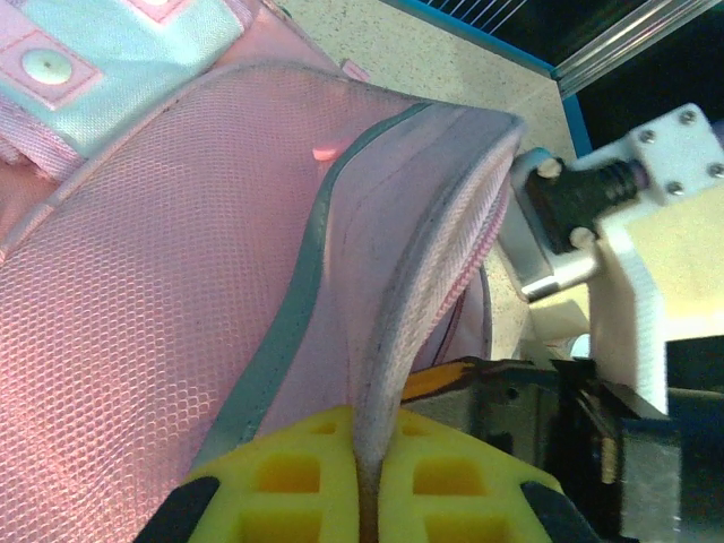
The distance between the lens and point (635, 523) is 9 cm.
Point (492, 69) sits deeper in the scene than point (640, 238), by 18 cm.
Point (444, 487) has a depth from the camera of 7 cm.
